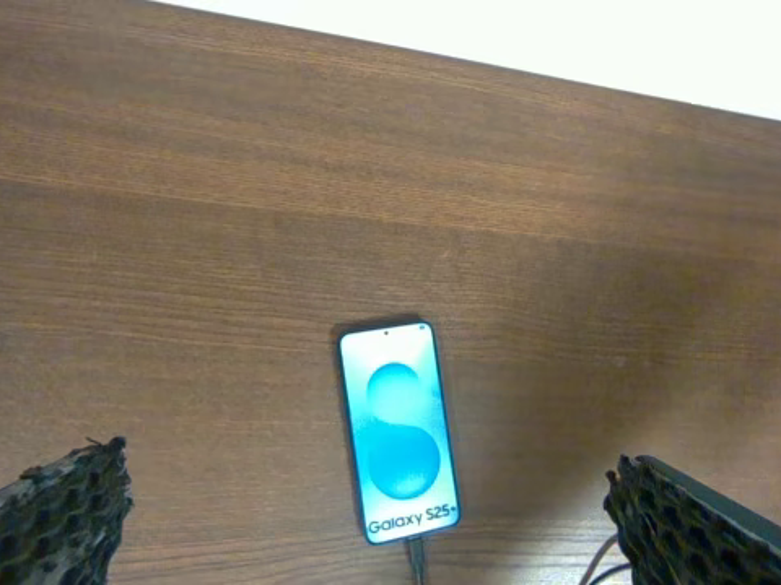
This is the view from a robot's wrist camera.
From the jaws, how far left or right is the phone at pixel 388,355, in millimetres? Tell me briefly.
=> It comes to 6 mm to the right.
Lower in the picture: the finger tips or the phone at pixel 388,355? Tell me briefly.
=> In the picture, the finger tips appear lower than the phone at pixel 388,355.
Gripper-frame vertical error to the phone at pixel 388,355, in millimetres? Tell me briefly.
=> You'd move 144 mm down.
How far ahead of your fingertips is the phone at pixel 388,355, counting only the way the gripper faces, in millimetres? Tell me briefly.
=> About 266 mm, forward only.
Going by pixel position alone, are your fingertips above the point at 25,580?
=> Yes.
